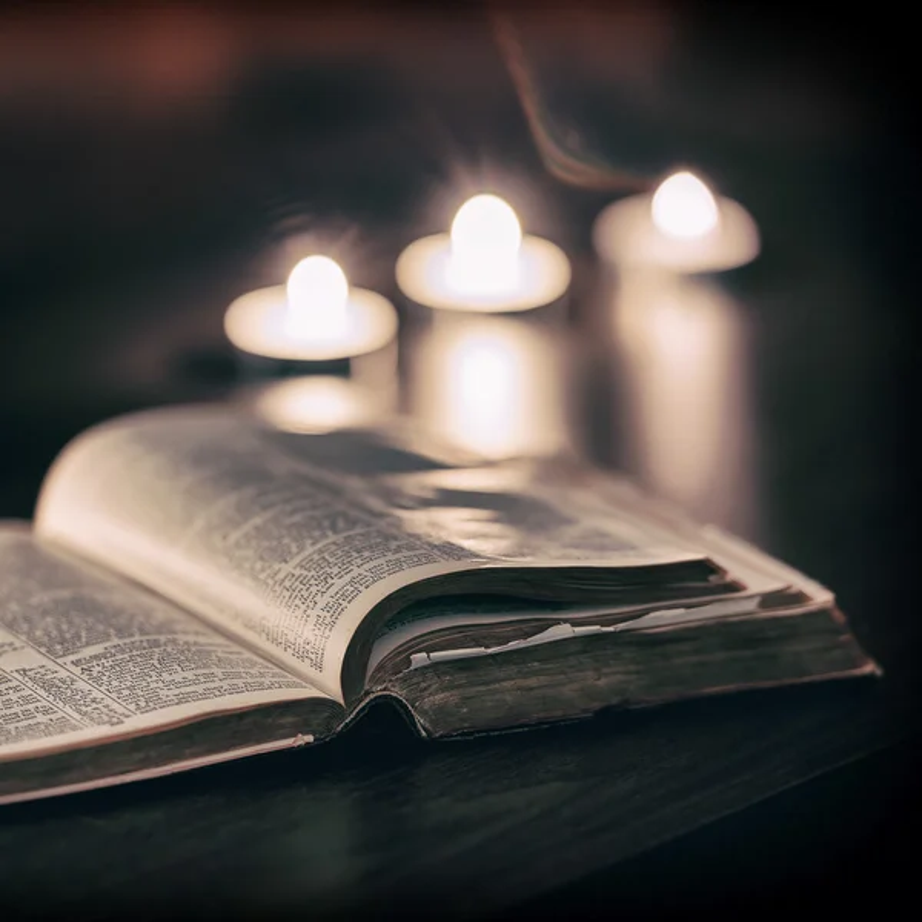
Operator: Is the surface at (3,713) more in the foreground than the glowing candle flame @ (484,248)? (Y/N)
Robot: Y
Operator: Is the surface at (112,692) more in the foreground than the lit candle @ (483,265)? (Y/N)
Robot: Y
Operator: Is the surface at (527,366) more in the foreground than the surface at (624,266)? (Y/N)
Robot: Y
Operator: Now find how far the surface at (112,692) is from the surface at (3,713). Report lengths in mm.
Robot: 16
Operator: Measure how far the glowing candle flame @ (484,248) and the lit candle @ (483,265) are from each other. Report lengths in mm.
Robot: 10
Operator: Could you tell me how far apart the surface at (527,366) and the surface at (624,266) really are? Report lengths in mm.
Robot: 90
